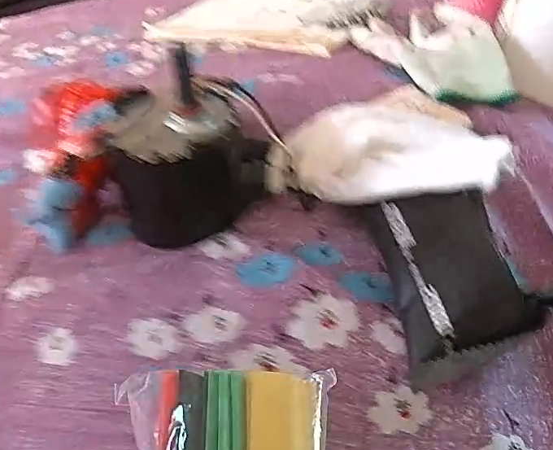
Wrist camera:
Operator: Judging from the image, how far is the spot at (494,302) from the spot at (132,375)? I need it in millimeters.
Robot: The distance is about 132 mm.
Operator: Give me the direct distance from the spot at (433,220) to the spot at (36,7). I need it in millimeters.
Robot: I get 1631 mm.
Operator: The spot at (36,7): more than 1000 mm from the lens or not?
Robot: Yes
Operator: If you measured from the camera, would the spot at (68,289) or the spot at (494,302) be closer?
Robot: Should be the spot at (494,302).
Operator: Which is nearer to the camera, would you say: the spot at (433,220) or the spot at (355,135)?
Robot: It's the spot at (433,220).
